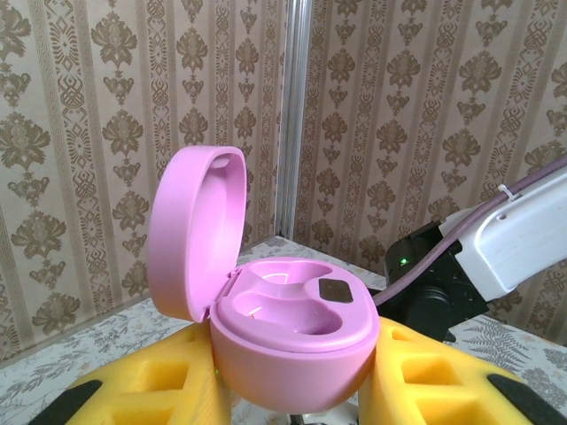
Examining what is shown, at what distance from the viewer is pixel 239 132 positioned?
0.76 meters

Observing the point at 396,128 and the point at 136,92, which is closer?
the point at 136,92

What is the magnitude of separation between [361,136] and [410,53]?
0.19m

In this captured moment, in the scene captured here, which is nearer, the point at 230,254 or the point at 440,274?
the point at 230,254

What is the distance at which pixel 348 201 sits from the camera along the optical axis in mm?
845

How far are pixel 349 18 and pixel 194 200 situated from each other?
2.601 ft

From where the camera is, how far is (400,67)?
695 mm

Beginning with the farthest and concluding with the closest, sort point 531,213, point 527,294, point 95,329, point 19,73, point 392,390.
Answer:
point 527,294 > point 95,329 > point 19,73 > point 531,213 > point 392,390

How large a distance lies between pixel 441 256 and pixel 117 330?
509 millimetres

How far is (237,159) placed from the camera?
10.3cm

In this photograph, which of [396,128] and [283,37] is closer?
[396,128]

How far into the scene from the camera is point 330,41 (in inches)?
30.28

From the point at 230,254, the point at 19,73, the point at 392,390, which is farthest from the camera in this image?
the point at 19,73

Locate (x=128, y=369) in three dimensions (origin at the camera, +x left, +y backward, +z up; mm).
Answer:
(31, -66, -30)

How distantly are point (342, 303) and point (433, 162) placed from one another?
0.69m

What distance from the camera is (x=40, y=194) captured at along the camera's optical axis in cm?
48.4

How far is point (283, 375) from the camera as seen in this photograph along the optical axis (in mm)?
67

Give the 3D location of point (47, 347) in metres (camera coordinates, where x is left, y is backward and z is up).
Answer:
(0.353, -0.504, -0.199)

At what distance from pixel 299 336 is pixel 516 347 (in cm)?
66.4

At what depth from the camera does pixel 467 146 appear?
2.151 feet

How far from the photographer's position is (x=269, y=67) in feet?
2.57

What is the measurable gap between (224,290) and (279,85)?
807 mm

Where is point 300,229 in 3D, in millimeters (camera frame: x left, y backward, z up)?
(-40, -964, -46)
